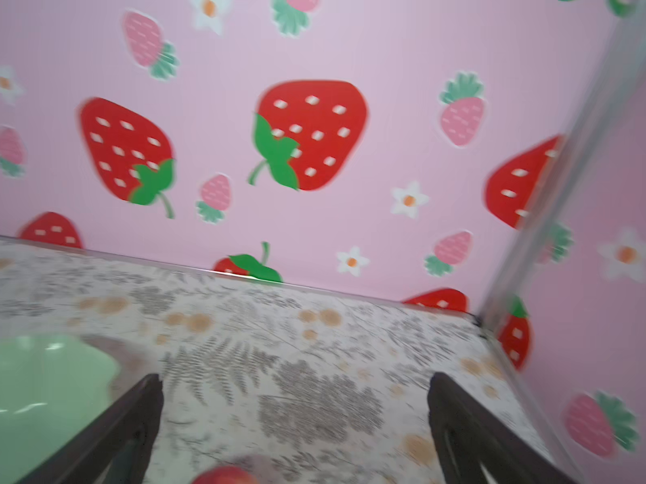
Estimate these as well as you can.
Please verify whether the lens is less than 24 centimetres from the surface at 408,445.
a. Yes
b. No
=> b
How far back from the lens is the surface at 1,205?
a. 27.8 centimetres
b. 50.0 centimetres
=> b
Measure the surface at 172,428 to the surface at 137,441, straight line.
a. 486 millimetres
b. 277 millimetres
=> b
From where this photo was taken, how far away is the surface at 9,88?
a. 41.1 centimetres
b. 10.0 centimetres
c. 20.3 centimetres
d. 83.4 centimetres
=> a
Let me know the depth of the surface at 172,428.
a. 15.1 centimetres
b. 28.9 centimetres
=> b
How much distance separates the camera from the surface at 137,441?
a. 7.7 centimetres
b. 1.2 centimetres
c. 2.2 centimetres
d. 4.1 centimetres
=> a
